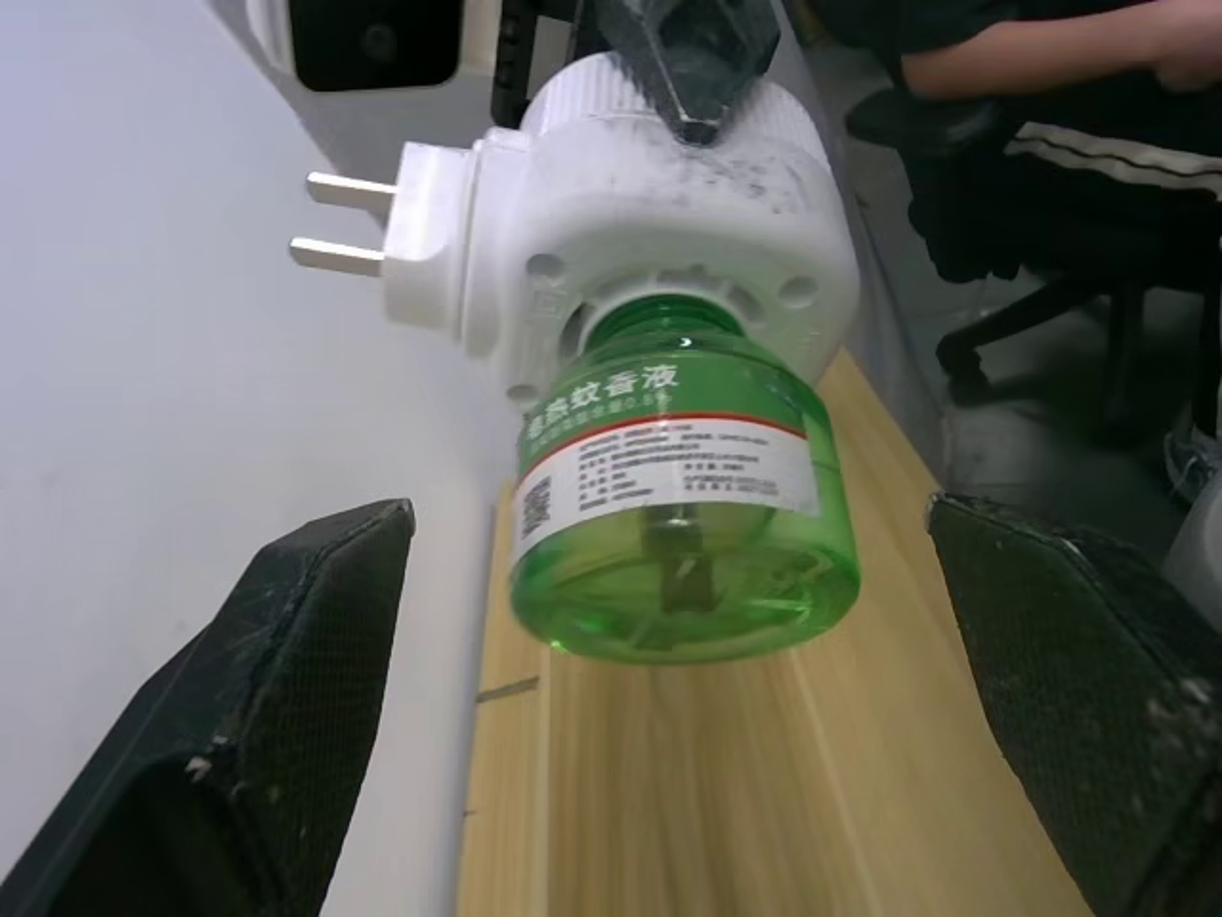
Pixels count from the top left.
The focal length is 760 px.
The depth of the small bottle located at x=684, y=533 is 8.1 cm.
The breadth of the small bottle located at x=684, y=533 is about 3.9 cm.
